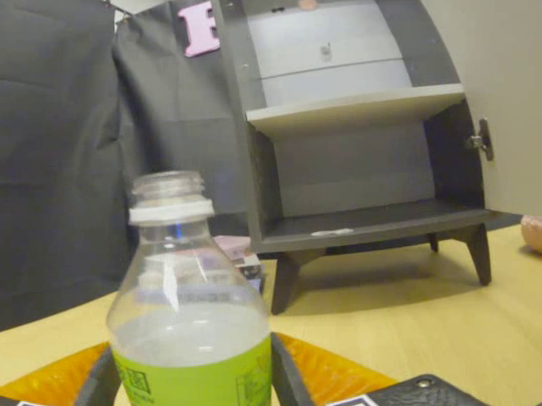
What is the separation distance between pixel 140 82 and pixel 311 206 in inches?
40.66

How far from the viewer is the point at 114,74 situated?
126.6 cm

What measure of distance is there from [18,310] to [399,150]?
123.4 cm

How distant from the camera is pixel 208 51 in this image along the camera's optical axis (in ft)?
4.00

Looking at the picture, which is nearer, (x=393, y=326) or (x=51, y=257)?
(x=393, y=326)

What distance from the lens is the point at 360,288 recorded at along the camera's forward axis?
1.974 ft

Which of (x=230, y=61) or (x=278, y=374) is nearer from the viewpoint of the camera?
(x=278, y=374)

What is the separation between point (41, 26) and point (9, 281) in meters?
1.18

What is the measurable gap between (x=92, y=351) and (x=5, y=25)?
1.34 m

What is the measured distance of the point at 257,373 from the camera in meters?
0.11

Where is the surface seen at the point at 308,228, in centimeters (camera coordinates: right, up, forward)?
(6.9, -5.4, 56.8)

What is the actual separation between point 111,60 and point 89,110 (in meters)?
0.41

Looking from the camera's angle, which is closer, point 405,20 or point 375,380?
point 375,380

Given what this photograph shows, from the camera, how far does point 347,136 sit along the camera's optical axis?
2.414 ft

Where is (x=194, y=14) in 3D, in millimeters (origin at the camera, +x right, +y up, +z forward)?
(-304, 1034, 1219)

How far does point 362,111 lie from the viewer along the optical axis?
497 mm

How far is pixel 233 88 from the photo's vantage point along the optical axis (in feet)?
1.56

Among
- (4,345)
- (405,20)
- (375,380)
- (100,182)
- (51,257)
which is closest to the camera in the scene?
(375,380)

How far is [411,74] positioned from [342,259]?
1.838ft

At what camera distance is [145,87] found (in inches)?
48.18

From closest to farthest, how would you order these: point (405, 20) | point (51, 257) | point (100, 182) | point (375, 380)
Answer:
1. point (375, 380)
2. point (405, 20)
3. point (51, 257)
4. point (100, 182)

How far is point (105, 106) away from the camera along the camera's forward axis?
1181mm

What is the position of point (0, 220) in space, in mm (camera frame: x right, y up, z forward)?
(-820, -84, 698)
